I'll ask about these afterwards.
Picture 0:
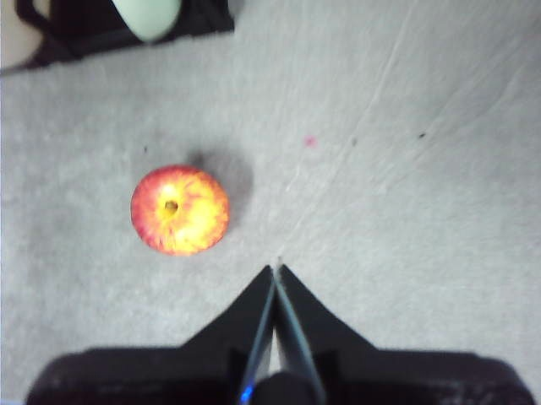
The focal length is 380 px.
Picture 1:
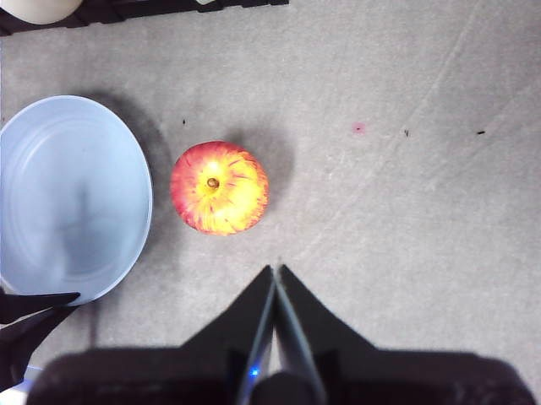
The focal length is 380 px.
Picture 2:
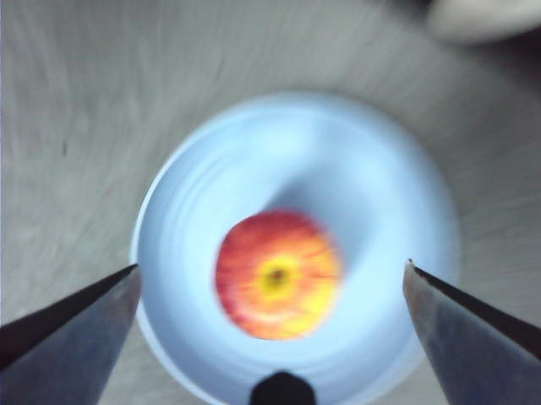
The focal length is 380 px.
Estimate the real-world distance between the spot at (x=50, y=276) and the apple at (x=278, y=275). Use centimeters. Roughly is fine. Around 18cm
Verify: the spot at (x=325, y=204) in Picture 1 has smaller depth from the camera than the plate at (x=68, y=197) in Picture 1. Yes
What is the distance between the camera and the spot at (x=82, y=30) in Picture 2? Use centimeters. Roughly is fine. Around 27cm
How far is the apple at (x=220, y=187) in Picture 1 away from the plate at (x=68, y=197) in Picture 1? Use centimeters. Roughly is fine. Around 21cm
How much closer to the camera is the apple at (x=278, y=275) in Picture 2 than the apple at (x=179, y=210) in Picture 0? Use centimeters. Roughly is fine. 9cm
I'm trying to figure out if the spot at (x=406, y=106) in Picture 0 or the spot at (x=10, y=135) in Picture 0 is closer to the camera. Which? The spot at (x=406, y=106) in Picture 0
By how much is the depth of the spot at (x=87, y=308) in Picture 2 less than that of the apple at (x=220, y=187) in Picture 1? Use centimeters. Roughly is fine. 19cm
